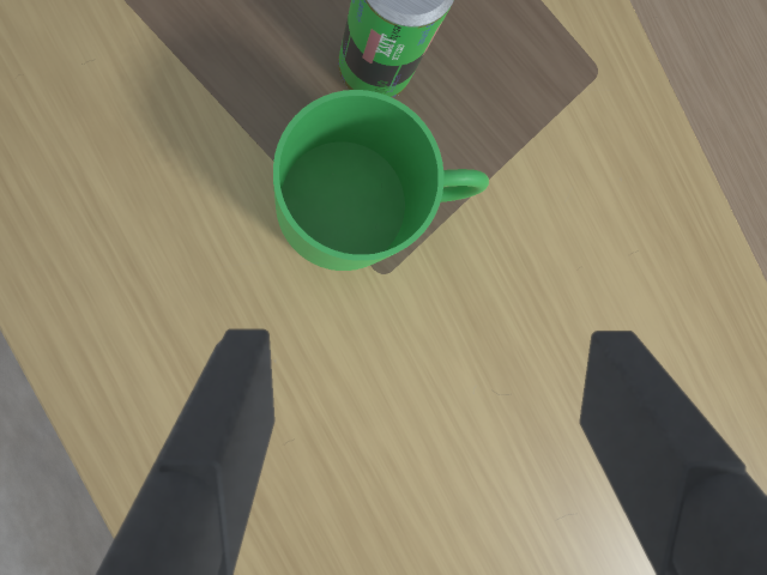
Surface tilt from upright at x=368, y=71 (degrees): 0
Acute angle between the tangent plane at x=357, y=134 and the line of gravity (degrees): 0
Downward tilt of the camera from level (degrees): 81
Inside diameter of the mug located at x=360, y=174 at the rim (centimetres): 8.9
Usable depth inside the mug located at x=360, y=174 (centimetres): 10.0
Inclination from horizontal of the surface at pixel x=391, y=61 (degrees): 90
